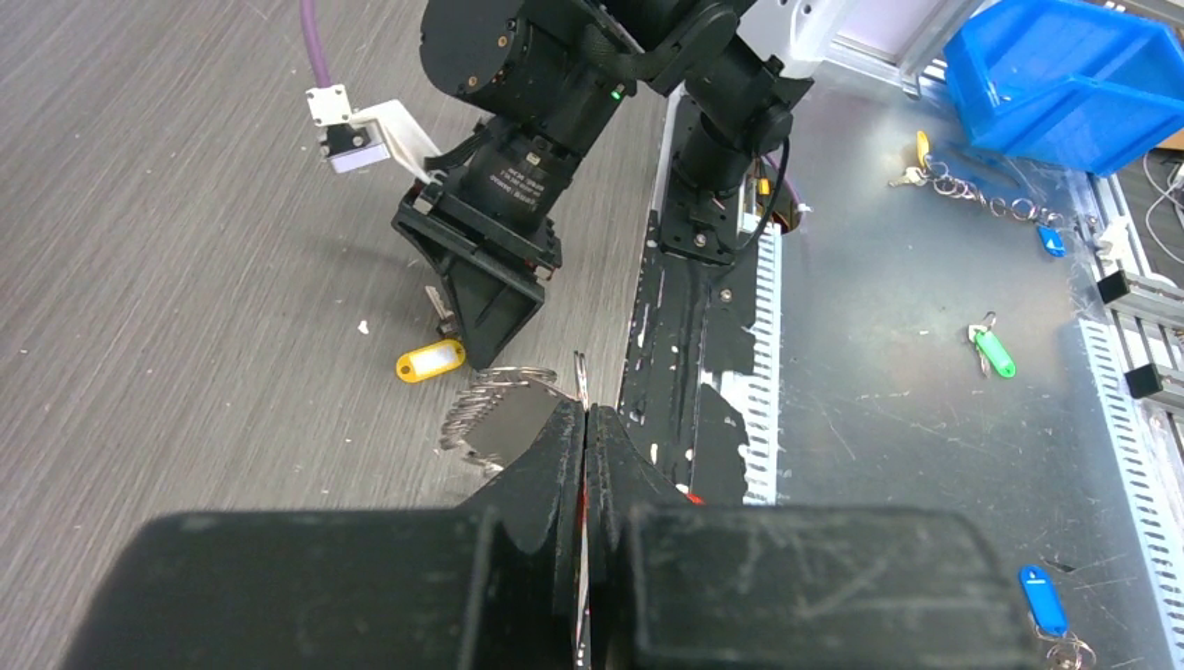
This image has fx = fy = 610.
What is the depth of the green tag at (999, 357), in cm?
54.2
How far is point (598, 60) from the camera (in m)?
0.303
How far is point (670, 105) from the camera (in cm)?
61.5
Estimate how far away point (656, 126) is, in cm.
59.8
